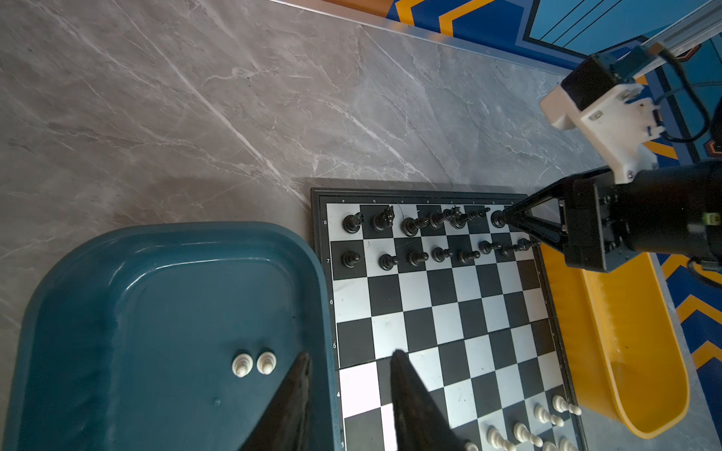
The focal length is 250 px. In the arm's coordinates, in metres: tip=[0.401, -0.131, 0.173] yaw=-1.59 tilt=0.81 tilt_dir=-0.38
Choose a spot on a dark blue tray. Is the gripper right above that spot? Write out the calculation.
Dark blue tray: pixel (117, 312)
Spot straight below the gripper: (290, 328)
Gap right in the picture ~ -0.129 m
Gap up in the picture ~ 0.016 m
Picture right, in the arm's axes = (cos(yaw), sin(yaw)) = (cos(-1.59), sin(-1.59)) = (-0.019, -1.000)
Picture up, in the arm's axes = (-sin(yaw), cos(yaw)) = (1.000, -0.019)
Move = gap right * picture right + gap up * picture up = -0.129 * (-0.019, -1.000) + 0.016 * (1.000, -0.019) = (0.018, 0.129) m
New position = tip + move = (0.401, -0.131) + (0.018, 0.129) = (0.419, -0.002) m
Distance to move = sqrt(0.018**2 + 0.129**2) = 0.130 m
Lined up (within 0.02 m)? 0.130 >= 0.02, so no
